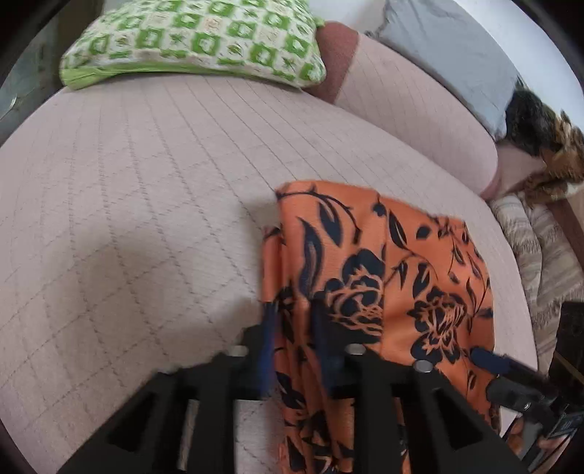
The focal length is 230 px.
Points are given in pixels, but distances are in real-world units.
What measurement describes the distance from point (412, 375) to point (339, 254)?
8.2 cm

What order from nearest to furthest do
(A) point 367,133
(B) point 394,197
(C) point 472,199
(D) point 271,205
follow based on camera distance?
(D) point 271,205 → (B) point 394,197 → (A) point 367,133 → (C) point 472,199

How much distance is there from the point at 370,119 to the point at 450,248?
1.318 ft

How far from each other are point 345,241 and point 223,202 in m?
0.10

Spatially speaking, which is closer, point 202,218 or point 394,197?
point 202,218

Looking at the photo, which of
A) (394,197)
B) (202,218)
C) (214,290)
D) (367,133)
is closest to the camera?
(214,290)

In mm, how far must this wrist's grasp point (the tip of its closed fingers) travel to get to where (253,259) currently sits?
44

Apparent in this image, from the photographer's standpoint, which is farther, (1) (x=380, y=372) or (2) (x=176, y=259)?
(2) (x=176, y=259)

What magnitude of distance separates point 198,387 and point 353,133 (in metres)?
0.41

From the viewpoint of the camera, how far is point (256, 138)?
0.23m

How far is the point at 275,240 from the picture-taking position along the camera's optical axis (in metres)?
0.14

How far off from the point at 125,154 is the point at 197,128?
3.48 inches

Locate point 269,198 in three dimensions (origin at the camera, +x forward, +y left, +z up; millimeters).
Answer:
(188, 18, 44)

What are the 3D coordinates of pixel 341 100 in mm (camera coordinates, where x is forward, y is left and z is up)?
(411, -111, 332)

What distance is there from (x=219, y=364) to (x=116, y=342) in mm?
77

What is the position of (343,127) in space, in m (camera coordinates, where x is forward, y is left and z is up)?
(0.355, -0.094, 0.222)

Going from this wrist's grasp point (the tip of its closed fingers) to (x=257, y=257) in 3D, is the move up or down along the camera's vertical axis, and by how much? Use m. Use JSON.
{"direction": "up", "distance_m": 0.029}

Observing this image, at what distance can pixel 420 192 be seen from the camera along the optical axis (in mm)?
327

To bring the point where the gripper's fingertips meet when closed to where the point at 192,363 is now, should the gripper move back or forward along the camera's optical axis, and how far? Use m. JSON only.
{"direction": "back", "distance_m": 0.028}

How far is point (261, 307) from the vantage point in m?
0.13

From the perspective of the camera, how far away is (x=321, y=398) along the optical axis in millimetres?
90

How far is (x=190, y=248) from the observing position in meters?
0.14

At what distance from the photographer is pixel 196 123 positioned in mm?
216

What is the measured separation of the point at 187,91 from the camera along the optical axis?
0.823ft

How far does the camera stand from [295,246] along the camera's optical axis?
0.12m

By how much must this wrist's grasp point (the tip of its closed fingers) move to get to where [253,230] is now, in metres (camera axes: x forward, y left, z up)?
(0.034, 0.028, 0.049)
